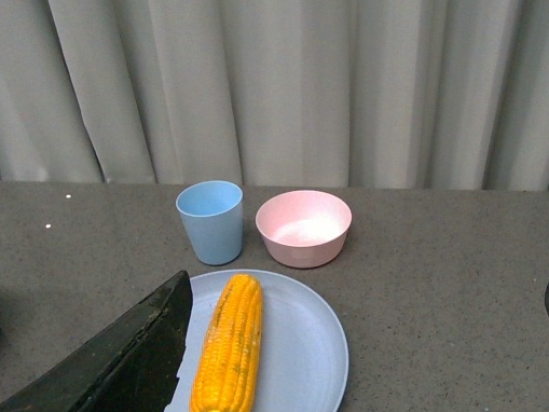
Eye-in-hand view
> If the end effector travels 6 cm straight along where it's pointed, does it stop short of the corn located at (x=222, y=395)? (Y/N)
Y.
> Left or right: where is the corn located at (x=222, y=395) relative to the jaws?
left
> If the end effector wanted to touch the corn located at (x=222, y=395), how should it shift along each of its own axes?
Left by 8.6 cm, then down by 23.0 cm, then forward by 12.4 cm.
